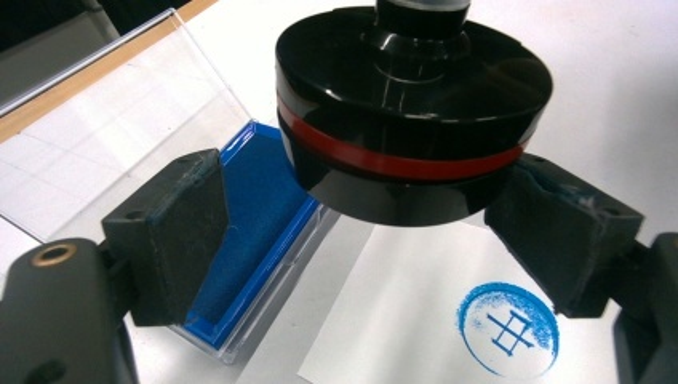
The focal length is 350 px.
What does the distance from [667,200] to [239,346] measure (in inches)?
9.26

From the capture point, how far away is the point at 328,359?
0.156 m

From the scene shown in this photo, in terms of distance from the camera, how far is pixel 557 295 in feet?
0.252

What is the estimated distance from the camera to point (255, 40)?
14.63 inches

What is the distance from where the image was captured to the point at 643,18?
0.307m

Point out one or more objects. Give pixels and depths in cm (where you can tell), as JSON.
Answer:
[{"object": "small paper sheet", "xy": [384, 312], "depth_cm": 16.6}, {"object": "red band", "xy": [413, 167]}]

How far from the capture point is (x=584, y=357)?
0.143m

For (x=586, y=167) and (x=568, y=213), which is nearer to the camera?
(x=568, y=213)

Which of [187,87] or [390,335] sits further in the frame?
[187,87]

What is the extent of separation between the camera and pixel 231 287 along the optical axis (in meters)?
0.169

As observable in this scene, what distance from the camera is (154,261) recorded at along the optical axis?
6.8 cm

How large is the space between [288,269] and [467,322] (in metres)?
0.091

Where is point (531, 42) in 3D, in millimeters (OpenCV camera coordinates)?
(170, -133, 305)

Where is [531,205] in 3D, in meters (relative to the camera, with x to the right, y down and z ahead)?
(0.047, 0.003, 0.085)

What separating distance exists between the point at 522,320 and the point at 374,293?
0.221 feet

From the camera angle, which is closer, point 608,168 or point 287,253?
point 287,253

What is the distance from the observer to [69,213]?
0.237 m

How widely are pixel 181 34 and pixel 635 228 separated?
464mm
